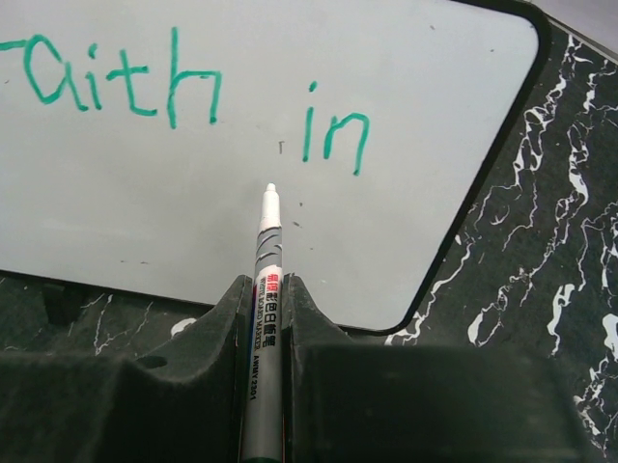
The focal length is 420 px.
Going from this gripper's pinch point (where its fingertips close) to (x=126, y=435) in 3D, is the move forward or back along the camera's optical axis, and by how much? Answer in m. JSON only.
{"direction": "back", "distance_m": 0.109}

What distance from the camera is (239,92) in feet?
0.639

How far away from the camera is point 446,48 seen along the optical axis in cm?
18.7

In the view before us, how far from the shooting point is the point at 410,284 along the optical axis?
0.276 metres

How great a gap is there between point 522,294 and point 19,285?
1.290 feet

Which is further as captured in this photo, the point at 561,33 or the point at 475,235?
the point at 561,33

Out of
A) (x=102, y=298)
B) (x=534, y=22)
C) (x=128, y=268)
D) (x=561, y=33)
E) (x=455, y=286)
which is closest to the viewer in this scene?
(x=534, y=22)

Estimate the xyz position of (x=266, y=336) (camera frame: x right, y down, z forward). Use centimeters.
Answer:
(-1.2, 3.1, 12.1)

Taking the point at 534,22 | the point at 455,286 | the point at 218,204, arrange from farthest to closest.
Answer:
the point at 455,286
the point at 218,204
the point at 534,22

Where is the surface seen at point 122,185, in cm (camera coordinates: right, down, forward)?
(-10.1, -2.5, 22.1)

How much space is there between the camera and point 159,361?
0.072m

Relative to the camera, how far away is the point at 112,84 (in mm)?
190

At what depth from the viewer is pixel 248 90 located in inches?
7.66

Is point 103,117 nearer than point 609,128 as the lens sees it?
Yes

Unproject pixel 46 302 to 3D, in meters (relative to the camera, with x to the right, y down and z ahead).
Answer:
(-0.178, 0.048, 0.274)

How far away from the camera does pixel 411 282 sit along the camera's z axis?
0.275 metres

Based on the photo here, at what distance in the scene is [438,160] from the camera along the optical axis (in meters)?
0.220

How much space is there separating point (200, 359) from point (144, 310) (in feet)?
0.798

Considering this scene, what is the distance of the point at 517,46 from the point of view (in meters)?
0.188

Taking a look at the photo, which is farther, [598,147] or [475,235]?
[598,147]

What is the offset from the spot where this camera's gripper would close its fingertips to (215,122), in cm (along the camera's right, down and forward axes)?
(-3.1, -7.2, 5.5)

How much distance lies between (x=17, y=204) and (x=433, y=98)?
228 mm

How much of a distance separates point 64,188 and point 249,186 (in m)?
0.101

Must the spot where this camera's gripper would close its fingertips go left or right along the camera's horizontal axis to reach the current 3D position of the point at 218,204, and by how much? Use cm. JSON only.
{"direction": "left", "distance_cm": 3.6}

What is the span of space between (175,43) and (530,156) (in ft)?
1.169

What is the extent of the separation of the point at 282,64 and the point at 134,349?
21.6 cm

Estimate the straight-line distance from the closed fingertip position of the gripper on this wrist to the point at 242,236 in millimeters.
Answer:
102
